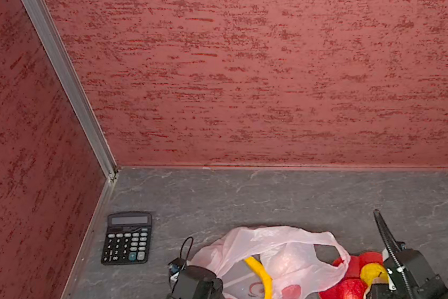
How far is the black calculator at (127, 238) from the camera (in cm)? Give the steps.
Edges: (103, 238), (151, 238)
True size: about 12.6 cm
Apparent size = 151 - 103 = 48 px
Focal length: about 390 px
Distance from the camera = focal length * true size / apparent size = 390 * 12.6 / 48 = 102.4 cm
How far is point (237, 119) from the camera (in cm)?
112.0
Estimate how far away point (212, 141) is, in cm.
118.3
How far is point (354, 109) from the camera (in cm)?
109.0
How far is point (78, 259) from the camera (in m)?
1.083
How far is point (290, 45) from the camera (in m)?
0.943
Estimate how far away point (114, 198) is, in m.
1.160
